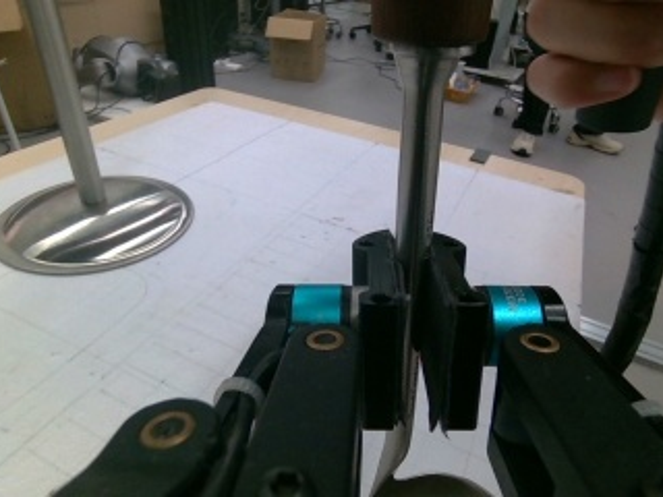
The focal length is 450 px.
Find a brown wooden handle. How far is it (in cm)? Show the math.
Location: (419, 23)
Edge pixels: (373, 23), (487, 23)
Apparent size = 487 − 373 = 114 px
True size ≈ 2.0 cm
Distance from the camera = focal length × true size ÷ apparent size = 450 × 2.0 ÷ 114 = 7.9 cm
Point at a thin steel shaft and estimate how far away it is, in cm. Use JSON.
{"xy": [42, 23], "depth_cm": 27.9}
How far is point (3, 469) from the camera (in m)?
0.204
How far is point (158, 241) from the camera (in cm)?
34.9
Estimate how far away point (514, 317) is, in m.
0.082
